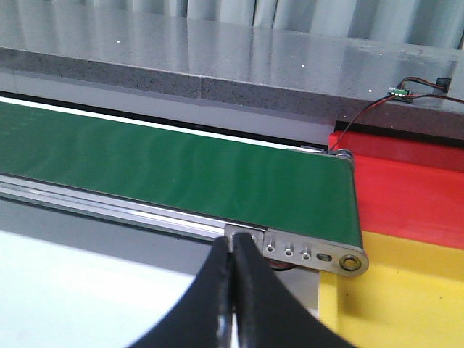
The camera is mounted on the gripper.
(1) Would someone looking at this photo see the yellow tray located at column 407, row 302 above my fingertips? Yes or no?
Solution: no
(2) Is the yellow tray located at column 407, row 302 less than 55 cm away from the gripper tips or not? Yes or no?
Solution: yes
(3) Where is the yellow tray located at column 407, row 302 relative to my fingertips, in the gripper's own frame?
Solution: right by 15.4 cm; down by 15.6 cm; forward by 16.1 cm
